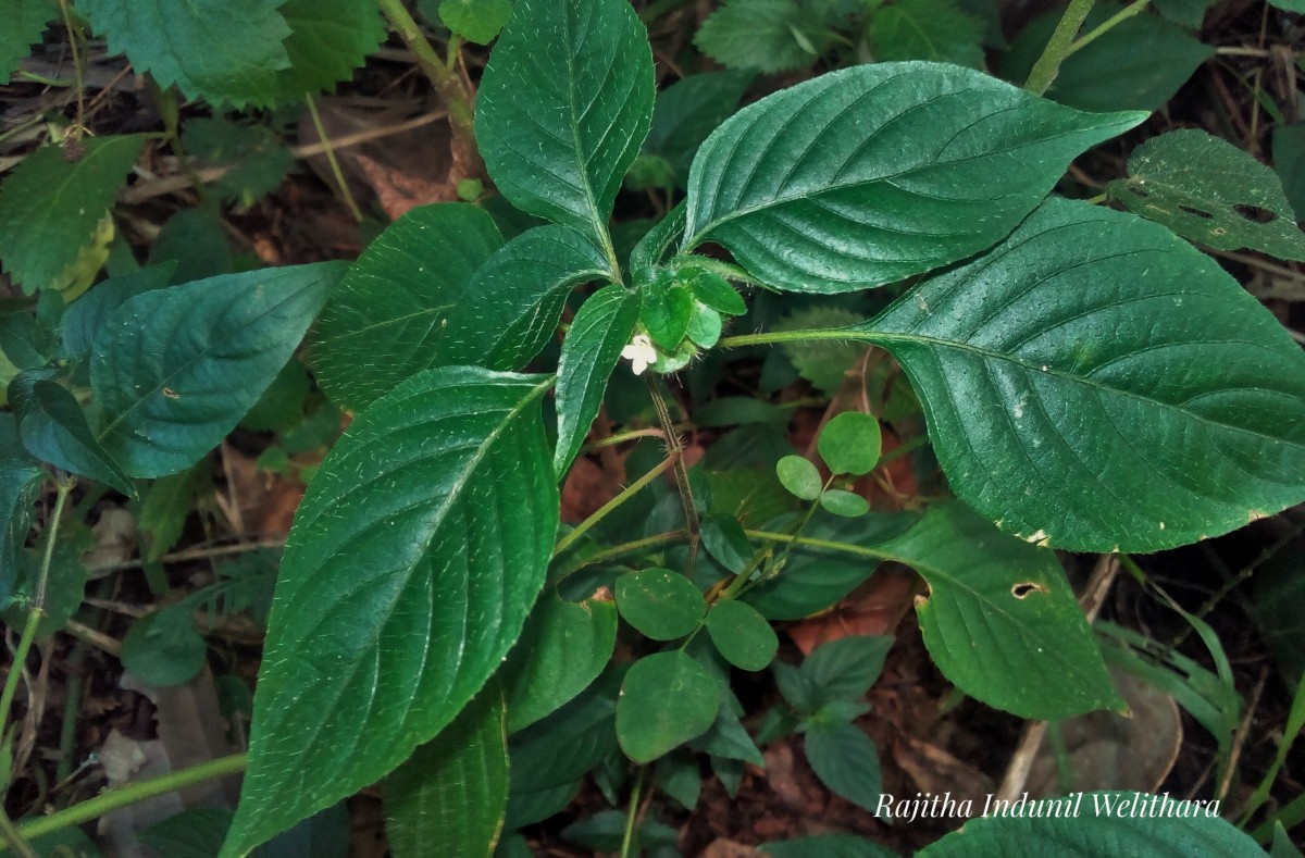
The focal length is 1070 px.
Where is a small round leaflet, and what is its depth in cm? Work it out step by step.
Position in the image: (659, 602)
Edges: (616, 587), (700, 618)
Size in the image = sqrt((700 - 616)^2 + (618 - 587)^2) = 90 px
Physical size: about 2.3 cm
Depth = focal length * physical size / size in the image = 1070 * 2.3 / 90 = 27.3 cm
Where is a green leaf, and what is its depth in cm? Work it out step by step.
Position in the image: (881, 172)
Edges: (690, 211), (1143, 117)
Size in the image = sqrt((1143 - 690)^2 + (211 - 117)^2) = 463 px
Physical size: about 9.7 cm
Depth = focal length * physical size / size in the image = 1070 * 9.7 / 463 = 22.4 cm
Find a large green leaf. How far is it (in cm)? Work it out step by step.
Position in the image: (398, 585)
Edges: (230, 856), (508, 374)
Size in the image = sqrt((508 - 230)^2 + (856 - 374)^2) = 556 px
Physical size: about 10.5 cm
Depth = focal length * physical size / size in the image = 1070 * 10.5 / 556 = 20.2 cm
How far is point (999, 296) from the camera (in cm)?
23.0
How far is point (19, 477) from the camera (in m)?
0.256
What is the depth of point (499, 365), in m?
0.230
